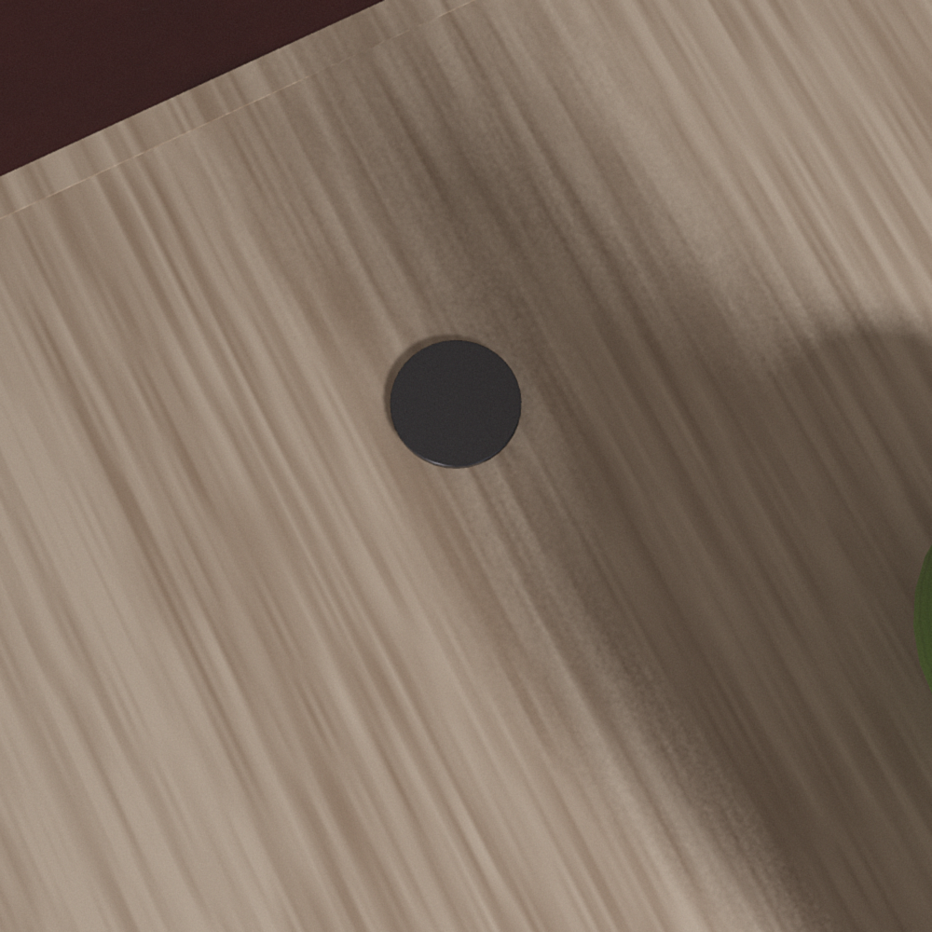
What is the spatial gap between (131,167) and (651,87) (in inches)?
4.15

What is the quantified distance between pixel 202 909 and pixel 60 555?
72 mm

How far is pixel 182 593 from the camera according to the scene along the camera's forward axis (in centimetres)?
36.7

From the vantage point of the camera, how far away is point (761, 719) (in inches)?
14.25

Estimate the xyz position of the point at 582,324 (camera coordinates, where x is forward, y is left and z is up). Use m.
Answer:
(0.380, -0.023, 0.028)

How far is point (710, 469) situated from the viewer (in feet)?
1.23

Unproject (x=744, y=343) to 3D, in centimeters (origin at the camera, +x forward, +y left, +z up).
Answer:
(38.0, -5.4, 2.4)

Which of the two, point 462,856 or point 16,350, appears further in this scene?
point 16,350

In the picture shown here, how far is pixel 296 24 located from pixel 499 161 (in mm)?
720

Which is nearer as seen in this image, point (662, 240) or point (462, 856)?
point (462, 856)

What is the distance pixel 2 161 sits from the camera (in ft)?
3.51

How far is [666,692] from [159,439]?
108 mm

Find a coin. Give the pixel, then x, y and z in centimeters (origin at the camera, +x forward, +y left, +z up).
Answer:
(456, 404), at (37.4, 0.2, 1.2)

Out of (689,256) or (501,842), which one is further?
(689,256)

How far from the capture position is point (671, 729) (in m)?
0.36

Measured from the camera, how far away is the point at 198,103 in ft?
1.28

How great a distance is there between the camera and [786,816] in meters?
0.36

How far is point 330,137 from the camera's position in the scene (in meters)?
0.39
